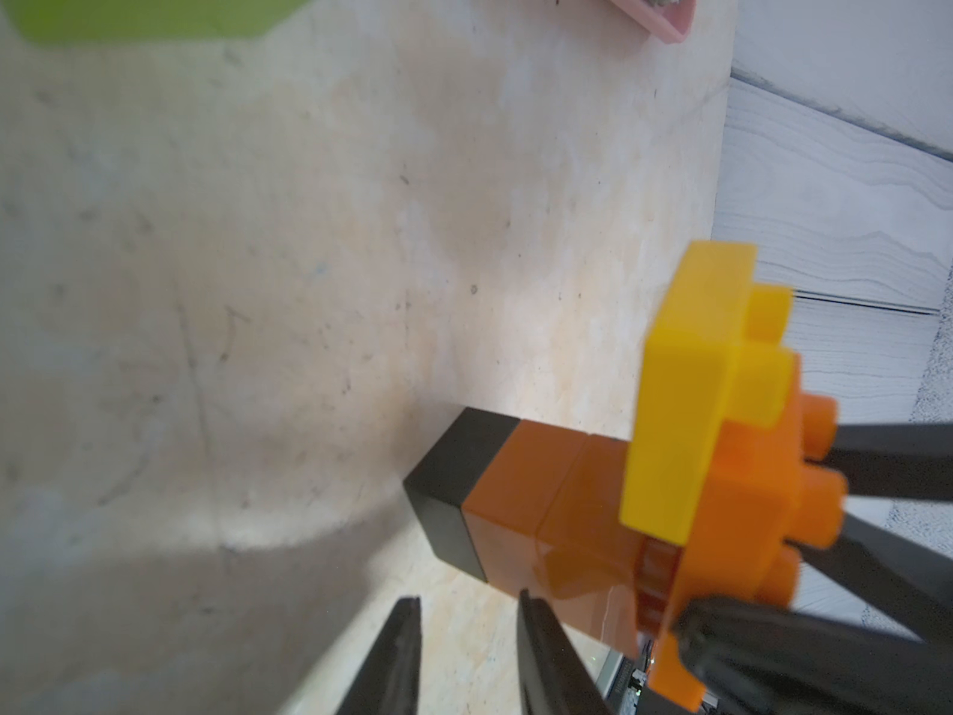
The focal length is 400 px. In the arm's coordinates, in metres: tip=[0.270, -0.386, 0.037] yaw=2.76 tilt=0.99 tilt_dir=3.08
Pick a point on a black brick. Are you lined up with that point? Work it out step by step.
Black brick: pixel (456, 481)
Spot straight below the gripper: (403, 579)
Offset right in the image ≈ 0.006 m
Offset up in the image ≈ 0.026 m
Image right, in the arm's axes = (cos(yaw), sin(yaw)) = (cos(2.76), sin(2.76)) = (-0.928, 0.372)
Image up, in the arm's axes = (-sin(yaw), cos(yaw)) = (-0.372, -0.928)
Move = offset right · image right + offset up · image up = 0.006 · (-0.928, 0.372) + 0.026 · (-0.372, -0.928) = (-0.015, -0.022) m
New position = tip + move = (0.270, -0.386) + (-0.015, -0.022) = (0.255, -0.408) m
Distance to move = √((-0.015)² + (-0.022)²) = 0.027 m
Lined up (within 0.02 m)? 0.027 ≥ 0.02, so no
